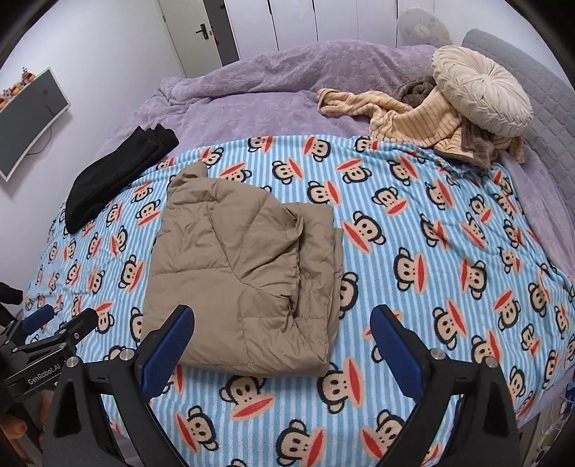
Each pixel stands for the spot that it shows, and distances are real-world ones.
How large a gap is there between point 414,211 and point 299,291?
31.6cm

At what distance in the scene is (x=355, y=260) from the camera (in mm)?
378

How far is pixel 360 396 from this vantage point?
251 mm

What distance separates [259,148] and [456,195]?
0.50m

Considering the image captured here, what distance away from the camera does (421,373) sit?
6.0 cm

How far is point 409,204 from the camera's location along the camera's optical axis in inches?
16.93

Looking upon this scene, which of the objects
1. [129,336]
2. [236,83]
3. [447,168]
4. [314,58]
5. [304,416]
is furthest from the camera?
[236,83]

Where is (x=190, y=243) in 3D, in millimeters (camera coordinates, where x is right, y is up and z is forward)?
(-139, -14, 298)

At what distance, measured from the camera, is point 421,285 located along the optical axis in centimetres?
33.8

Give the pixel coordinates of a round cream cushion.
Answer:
(482, 97)

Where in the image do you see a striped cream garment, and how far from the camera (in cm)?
[410,122], 51.1 cm

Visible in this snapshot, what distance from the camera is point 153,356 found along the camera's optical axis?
0.07 metres

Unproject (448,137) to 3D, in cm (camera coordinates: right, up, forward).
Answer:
(46.9, 28.7, 48.1)

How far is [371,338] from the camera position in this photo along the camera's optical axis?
0.30 m

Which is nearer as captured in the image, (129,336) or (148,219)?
(129,336)

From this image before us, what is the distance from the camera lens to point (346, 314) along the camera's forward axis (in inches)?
12.88

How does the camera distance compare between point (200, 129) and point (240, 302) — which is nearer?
point (240, 302)

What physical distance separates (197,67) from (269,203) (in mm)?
2816

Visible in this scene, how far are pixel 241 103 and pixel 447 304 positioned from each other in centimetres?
90.2
